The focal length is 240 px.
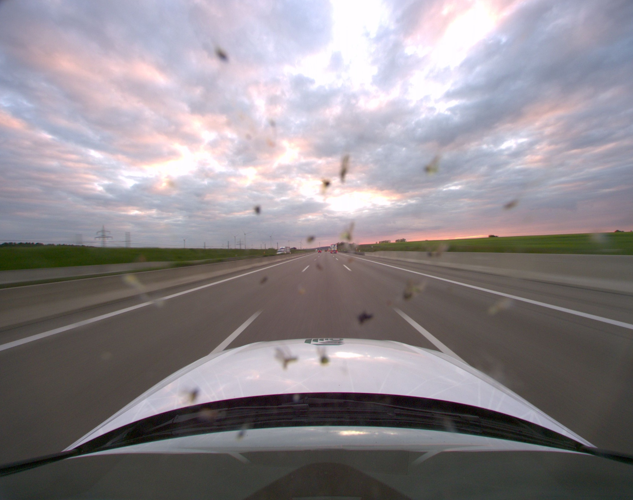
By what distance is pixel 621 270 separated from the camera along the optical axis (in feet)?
23.9

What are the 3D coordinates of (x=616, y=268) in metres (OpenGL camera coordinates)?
(9.61, -0.57, -7.40)

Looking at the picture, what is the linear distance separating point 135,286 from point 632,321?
1295 centimetres

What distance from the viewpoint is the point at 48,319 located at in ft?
17.8

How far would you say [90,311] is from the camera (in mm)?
6186

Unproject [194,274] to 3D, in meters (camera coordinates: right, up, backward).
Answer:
(-6.10, -1.23, -11.98)

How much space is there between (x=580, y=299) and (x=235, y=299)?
9.89 meters

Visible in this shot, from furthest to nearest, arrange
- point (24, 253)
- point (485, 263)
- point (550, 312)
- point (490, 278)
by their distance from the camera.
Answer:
1. point (24, 253)
2. point (485, 263)
3. point (490, 278)
4. point (550, 312)

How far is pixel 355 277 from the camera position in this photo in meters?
12.3

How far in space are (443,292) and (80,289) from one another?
10626 mm

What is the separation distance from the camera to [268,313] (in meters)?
5.62

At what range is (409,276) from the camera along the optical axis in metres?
12.2

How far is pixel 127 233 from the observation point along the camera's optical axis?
199 feet

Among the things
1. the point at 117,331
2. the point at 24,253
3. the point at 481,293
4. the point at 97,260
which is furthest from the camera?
the point at 97,260

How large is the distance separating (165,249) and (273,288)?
46.8m

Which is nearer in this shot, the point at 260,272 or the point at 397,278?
the point at 397,278

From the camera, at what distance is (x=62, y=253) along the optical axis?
28.0m

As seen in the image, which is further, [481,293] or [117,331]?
[481,293]

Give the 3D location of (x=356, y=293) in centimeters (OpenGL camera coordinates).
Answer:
(133, -143, -791)

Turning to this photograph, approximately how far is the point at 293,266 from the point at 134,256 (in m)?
30.1

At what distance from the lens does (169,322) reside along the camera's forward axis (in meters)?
5.11

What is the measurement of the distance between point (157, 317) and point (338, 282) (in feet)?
22.7

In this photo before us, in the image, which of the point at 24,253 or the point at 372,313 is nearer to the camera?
the point at 372,313
